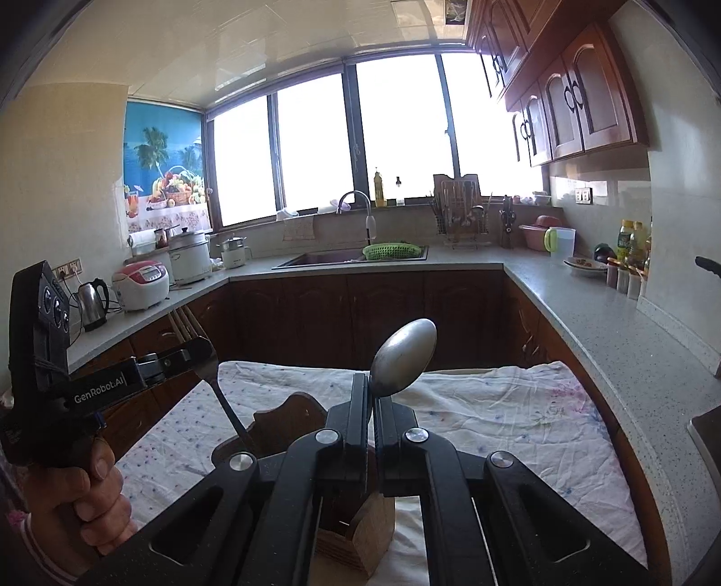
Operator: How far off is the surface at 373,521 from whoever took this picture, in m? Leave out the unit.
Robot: 0.155
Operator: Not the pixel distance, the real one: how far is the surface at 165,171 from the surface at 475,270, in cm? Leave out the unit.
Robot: 219.0
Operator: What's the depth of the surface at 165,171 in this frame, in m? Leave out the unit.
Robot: 1.490
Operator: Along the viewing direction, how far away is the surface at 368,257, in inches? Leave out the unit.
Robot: 53.6
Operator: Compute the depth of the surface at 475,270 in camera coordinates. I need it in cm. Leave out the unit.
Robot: 112.1
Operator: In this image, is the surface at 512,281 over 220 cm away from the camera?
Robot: nope
